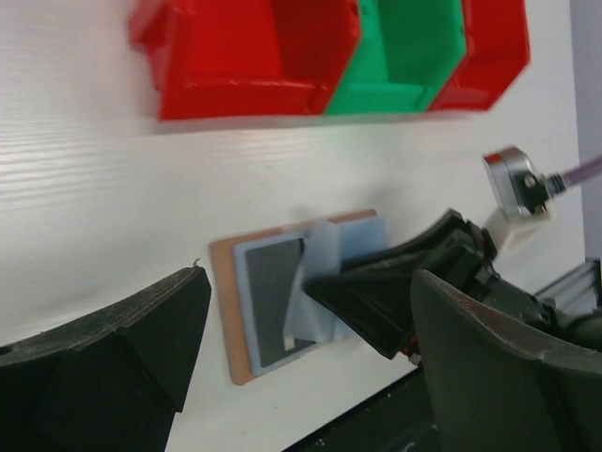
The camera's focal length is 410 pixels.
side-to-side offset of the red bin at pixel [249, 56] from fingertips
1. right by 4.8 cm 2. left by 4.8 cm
2
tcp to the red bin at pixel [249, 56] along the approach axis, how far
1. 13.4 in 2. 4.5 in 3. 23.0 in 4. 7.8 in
4
